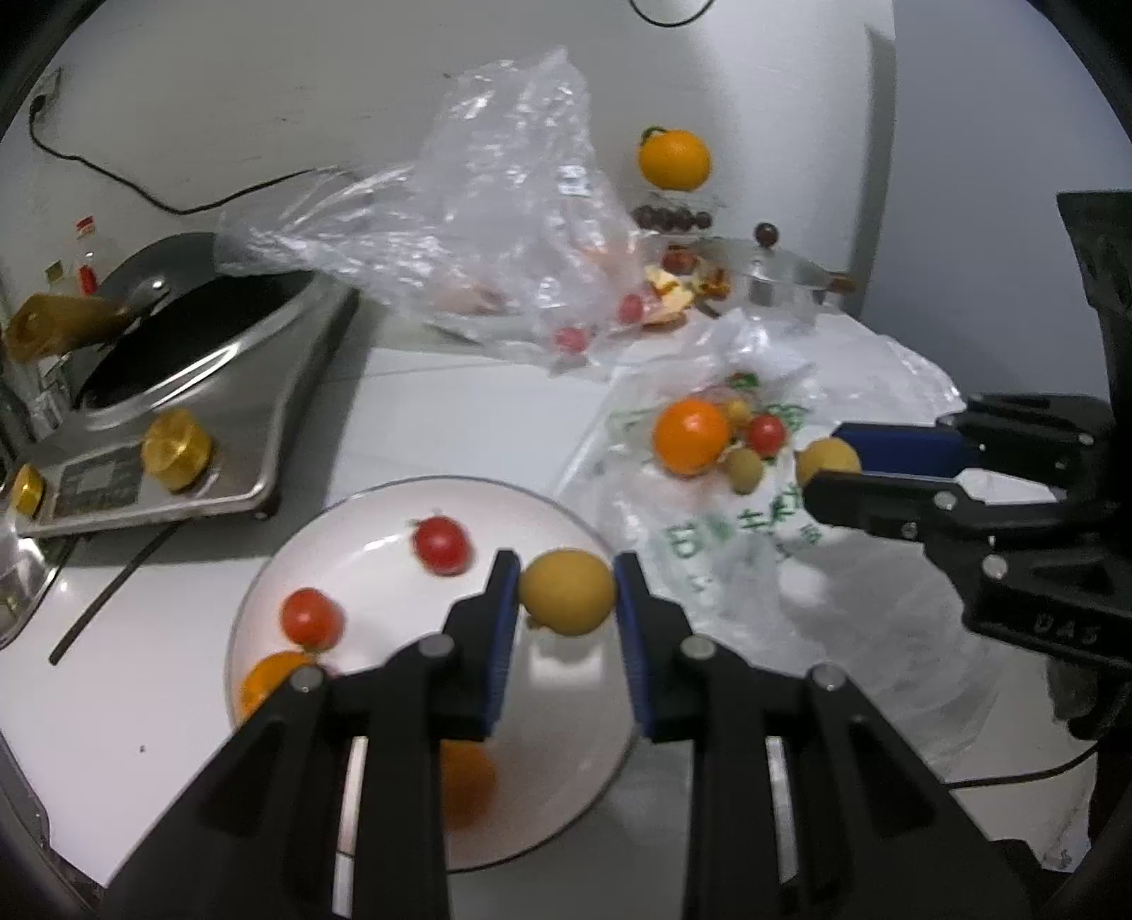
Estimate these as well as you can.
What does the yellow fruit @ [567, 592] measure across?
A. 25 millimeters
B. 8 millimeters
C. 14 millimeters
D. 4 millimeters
A
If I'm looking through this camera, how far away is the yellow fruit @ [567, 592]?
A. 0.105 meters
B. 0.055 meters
A
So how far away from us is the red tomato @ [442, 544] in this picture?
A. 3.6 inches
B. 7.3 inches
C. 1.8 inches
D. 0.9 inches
B
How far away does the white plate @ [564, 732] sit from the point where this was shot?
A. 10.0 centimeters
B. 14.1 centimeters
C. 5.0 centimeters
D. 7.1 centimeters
B
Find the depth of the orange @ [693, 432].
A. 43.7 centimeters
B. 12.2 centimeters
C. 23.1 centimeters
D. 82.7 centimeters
C
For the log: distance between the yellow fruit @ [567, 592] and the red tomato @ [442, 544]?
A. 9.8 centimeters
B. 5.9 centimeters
A
